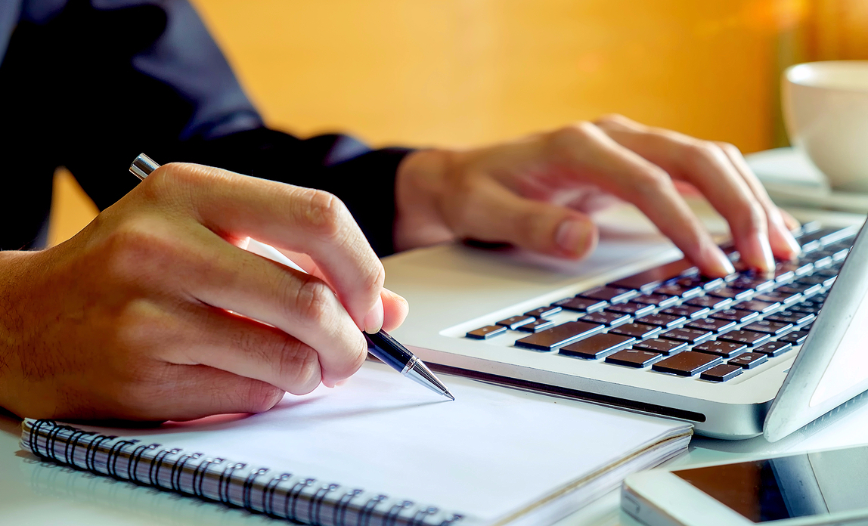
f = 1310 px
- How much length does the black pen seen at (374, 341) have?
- About 14.4 cm
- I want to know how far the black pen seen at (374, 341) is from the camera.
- About 47.7 cm
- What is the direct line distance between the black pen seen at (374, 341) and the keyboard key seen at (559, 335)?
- About 7.9 cm
